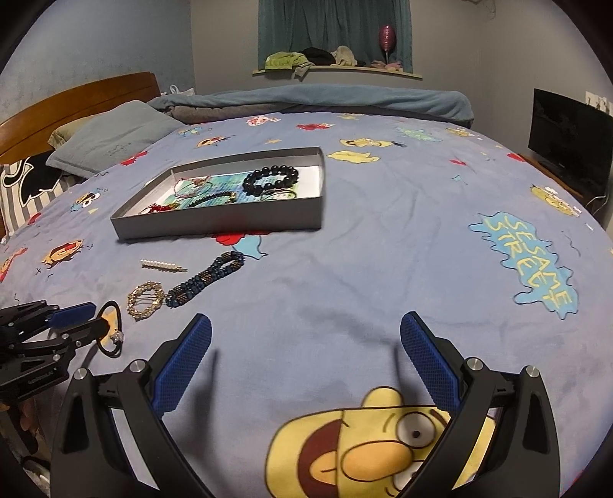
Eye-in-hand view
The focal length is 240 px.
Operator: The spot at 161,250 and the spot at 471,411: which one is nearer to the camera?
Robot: The spot at 471,411.
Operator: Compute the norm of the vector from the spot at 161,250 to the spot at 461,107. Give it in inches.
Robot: Approx. 51.8 inches.
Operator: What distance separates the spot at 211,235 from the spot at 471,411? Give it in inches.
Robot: Approx. 10.2 inches.
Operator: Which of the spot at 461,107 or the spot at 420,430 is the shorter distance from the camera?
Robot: The spot at 420,430.
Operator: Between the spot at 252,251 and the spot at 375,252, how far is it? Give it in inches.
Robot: Approx. 4.4 inches.
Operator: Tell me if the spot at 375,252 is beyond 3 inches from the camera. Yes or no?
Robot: Yes.
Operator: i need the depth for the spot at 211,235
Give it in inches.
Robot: Approx. 9.7 inches.
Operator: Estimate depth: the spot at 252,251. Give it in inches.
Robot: Approx. 8.5 inches.
